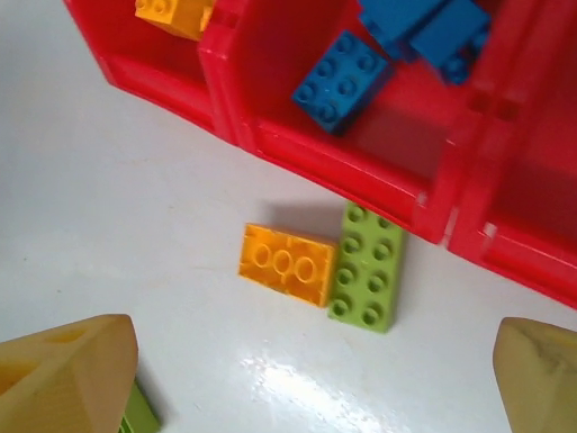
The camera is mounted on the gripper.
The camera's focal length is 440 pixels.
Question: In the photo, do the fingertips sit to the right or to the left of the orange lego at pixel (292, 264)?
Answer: right

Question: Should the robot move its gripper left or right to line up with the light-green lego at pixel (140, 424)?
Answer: left

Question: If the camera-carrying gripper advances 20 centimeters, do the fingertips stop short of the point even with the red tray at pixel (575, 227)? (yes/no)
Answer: No.

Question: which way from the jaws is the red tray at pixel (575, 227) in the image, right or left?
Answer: right

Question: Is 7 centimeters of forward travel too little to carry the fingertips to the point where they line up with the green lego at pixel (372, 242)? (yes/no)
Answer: Yes.

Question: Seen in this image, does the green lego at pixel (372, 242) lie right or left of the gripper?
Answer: right

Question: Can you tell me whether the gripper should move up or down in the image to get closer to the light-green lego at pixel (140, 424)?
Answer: down

